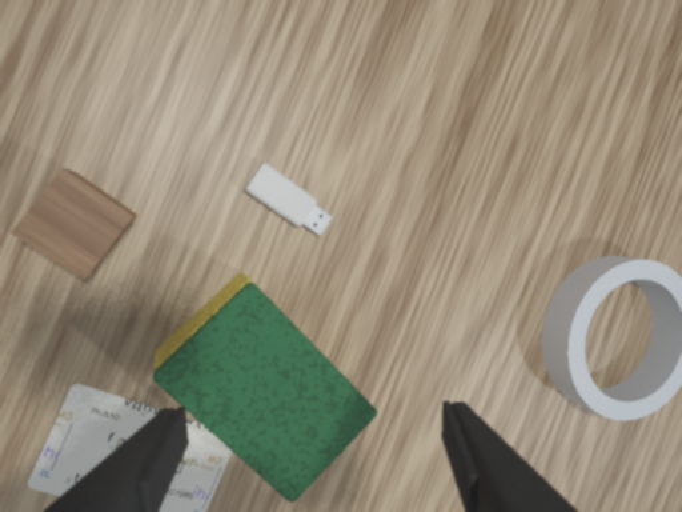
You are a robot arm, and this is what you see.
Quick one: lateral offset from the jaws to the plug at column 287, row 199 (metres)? 0.018 m to the left.
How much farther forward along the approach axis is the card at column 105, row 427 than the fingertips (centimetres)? 8.2 cm.
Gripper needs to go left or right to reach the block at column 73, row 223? Left.
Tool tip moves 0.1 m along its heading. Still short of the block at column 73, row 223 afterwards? No.
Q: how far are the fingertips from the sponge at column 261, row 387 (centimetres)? 7.8 cm.
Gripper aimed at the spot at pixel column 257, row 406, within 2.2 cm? No.
